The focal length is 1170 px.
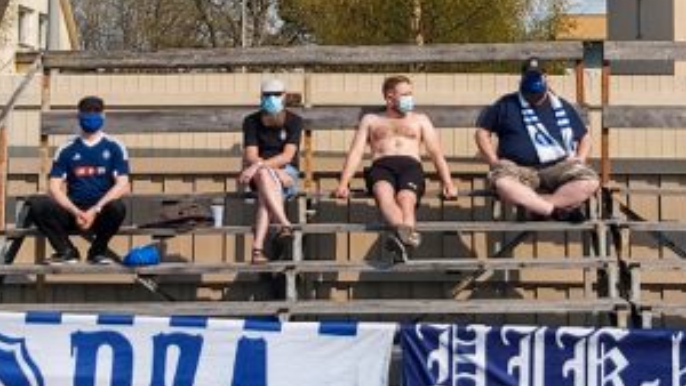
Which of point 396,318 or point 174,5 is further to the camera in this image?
point 174,5

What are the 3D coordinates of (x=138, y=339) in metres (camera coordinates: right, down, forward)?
(-1.07, 0.77, 6.22)

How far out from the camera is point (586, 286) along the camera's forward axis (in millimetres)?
10095

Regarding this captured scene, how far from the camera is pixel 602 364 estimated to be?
19.9 ft

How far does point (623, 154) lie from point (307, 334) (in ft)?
18.3

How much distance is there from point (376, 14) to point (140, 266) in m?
9.67

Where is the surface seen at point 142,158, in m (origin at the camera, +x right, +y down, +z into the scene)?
(-1.86, -0.32, 11.05)

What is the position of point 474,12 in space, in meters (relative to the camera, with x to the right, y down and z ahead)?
(2.04, -2.80, 18.05)

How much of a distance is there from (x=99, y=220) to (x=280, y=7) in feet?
81.4

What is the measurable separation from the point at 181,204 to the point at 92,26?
127ft

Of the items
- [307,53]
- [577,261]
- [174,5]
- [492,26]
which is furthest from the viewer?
[174,5]

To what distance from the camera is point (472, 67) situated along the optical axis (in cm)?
1834

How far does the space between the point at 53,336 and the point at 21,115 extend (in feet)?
18.0

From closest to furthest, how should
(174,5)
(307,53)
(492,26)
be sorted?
(307,53), (492,26), (174,5)

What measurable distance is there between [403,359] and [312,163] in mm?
4837

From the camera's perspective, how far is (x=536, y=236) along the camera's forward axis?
10.5 meters

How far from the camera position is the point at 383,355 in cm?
610

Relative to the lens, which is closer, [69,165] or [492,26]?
[69,165]

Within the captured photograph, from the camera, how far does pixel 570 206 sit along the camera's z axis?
30.6 ft

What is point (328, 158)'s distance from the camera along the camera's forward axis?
435 inches

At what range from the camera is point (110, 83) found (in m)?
11.4

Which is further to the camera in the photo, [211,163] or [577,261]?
[211,163]

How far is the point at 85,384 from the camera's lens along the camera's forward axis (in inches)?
245
